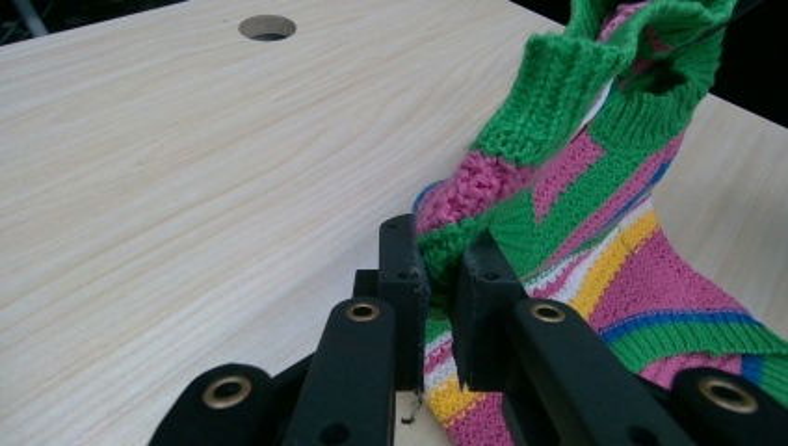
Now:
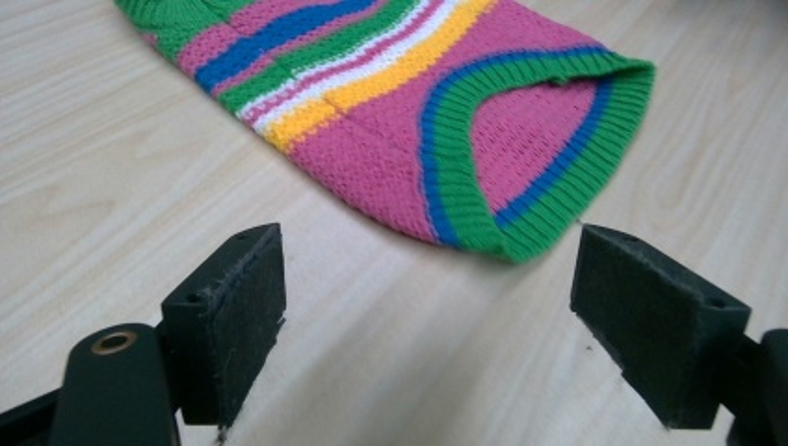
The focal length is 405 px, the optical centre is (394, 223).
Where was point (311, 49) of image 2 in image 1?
hidden
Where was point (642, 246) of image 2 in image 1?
on the gripper
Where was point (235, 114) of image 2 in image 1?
hidden
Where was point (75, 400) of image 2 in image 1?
on the gripper
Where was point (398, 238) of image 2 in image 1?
out of view
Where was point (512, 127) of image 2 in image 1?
hidden
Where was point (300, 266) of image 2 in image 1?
out of view
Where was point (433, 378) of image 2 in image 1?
out of view
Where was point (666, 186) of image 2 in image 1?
out of view
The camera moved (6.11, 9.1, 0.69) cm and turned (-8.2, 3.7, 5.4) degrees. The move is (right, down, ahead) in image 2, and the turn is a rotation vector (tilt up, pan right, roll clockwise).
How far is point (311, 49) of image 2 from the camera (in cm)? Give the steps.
Same point in image 1: hidden, so can't triangulate
Depth by eye ≈ 19.5 cm
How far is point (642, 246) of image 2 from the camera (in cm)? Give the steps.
Same point in image 1: it moves with the camera, so can't triangulate
Depth by eye ≈ 8.2 cm
